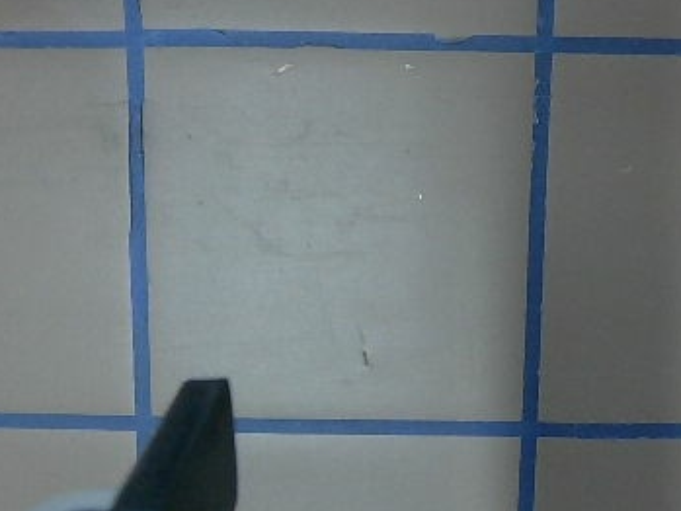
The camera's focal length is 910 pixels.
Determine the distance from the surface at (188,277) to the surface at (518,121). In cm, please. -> approx 22.0 centimetres
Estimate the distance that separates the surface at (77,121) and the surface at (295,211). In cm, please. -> I get 13.9 centimetres.
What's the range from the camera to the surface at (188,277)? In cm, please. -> Estimated at 57.1 centimetres.
